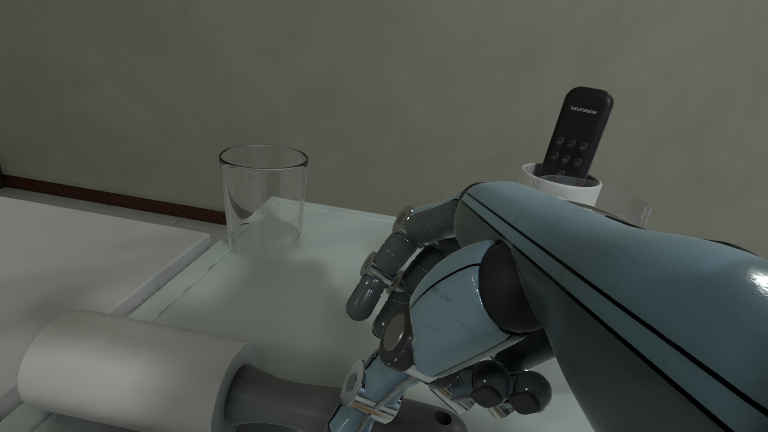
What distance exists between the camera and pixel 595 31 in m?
1.539

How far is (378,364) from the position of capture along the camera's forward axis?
0.481ft

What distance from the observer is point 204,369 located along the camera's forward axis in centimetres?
19.2

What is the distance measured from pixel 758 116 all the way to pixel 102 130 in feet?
9.706

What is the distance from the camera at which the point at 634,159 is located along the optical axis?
169.7 centimetres

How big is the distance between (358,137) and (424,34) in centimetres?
52.1

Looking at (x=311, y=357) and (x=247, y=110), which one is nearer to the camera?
(x=311, y=357)

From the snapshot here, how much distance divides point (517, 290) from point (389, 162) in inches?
70.58

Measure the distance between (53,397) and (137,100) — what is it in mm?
2149

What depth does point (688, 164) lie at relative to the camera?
5.483ft

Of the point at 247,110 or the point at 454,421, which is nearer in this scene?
the point at 454,421

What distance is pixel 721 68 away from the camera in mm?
1522

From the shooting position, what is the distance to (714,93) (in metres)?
1.557

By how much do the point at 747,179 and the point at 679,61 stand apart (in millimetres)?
594

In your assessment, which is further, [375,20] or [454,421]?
[375,20]

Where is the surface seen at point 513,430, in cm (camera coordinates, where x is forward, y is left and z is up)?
(23.7, -7.7, -12.8)

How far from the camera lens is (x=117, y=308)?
0.301m

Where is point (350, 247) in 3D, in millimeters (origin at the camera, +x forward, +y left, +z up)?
(419, 35, -33)

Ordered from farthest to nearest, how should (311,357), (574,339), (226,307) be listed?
(226,307) > (311,357) > (574,339)

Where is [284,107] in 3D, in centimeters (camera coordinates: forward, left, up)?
(184.9, 46.2, 50.4)

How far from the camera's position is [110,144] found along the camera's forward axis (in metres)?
2.070

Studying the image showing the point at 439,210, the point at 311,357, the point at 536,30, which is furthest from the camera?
the point at 536,30

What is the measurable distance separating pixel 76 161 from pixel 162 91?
70.5cm
